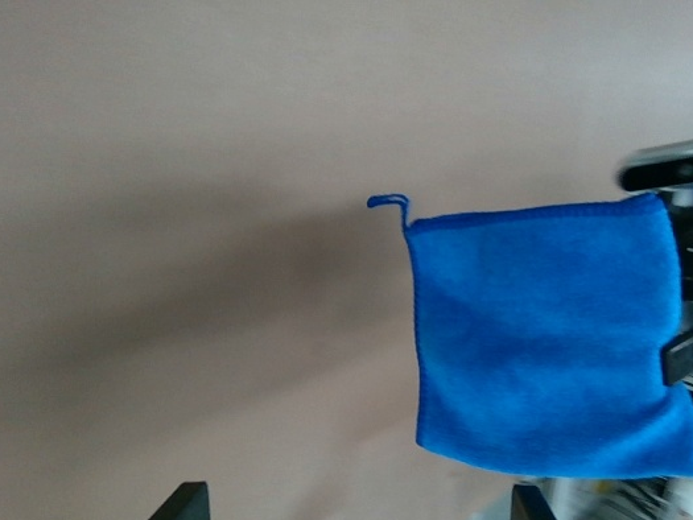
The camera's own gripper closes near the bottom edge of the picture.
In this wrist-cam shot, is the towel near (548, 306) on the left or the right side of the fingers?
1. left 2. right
2
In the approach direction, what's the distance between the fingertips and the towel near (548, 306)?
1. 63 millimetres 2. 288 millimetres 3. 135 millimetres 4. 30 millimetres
3
